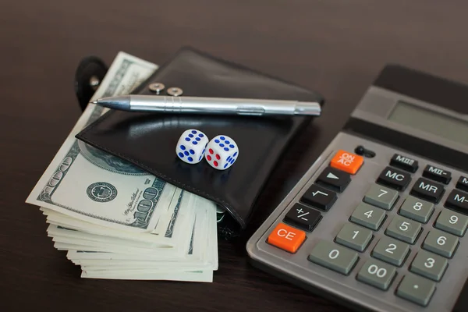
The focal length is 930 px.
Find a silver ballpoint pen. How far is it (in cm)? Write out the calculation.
Location: (208, 105)
Opposite edges: (91, 102), (320, 108)
Span in pixels = √((320 - 91)² + (108 - 102)²) = 229 px
Real span ≈ 13.6 cm
Depth = focal length · real span / span in pixels = 930 · 13.6 / 229 = 55.2 cm
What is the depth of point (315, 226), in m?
0.496
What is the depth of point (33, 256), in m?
0.492
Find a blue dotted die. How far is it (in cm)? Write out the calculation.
Location: (191, 146)
Opposite edges: (185, 161), (198, 130)
Span in pixels = √((198 - 185)² + (161 - 130)²) = 34 px
Real span ≈ 1.9 cm
Depth = focal length · real span / span in pixels = 930 · 1.9 / 34 = 52.0 cm
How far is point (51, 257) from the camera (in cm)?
49.3
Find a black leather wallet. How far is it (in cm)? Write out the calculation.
Location: (167, 131)
Opposite edges: (78, 133), (305, 124)
Span in pixels = √((305 - 78)² + (133 - 124)²) = 227 px
Real span ≈ 13.1 cm
Depth = focal length · real span / span in pixels = 930 · 13.1 / 227 = 53.7 cm
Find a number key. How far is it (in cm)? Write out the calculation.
Location: (333, 257)
Opposite edges: (312, 250), (355, 263)
Span in pixels = √((355 - 312)² + (263 - 250)²) = 45 px
Real span ≈ 2.3 cm
Depth = focal length · real span / span in pixels = 930 · 2.3 / 45 = 47.5 cm
